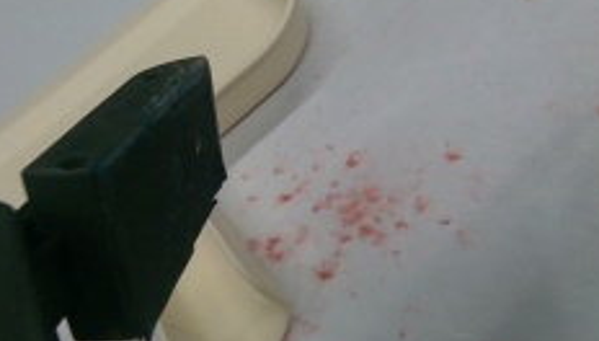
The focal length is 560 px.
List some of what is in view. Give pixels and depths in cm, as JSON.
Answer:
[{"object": "dustpan", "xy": [225, 27], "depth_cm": 23.9}]

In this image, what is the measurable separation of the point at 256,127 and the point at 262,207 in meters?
0.033

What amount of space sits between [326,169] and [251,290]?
0.043m

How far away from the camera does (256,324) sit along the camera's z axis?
0.545ft

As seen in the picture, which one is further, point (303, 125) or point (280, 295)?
point (303, 125)

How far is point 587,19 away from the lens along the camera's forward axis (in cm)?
16.5

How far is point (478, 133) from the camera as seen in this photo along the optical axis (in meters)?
0.165

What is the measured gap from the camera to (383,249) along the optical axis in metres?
0.161

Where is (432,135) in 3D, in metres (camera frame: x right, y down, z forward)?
(0.042, -0.011, 0.171)

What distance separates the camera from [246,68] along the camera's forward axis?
19.4cm

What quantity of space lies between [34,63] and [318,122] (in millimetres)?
164

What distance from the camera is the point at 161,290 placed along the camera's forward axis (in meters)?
0.088

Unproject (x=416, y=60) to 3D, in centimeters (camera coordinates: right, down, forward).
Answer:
(4.0, -3.8, 18.8)

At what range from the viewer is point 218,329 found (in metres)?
0.171

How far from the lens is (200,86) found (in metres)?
0.101

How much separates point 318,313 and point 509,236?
0.057m

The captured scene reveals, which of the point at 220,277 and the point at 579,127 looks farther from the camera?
the point at 220,277

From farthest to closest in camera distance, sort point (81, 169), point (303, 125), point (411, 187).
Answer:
point (303, 125)
point (411, 187)
point (81, 169)
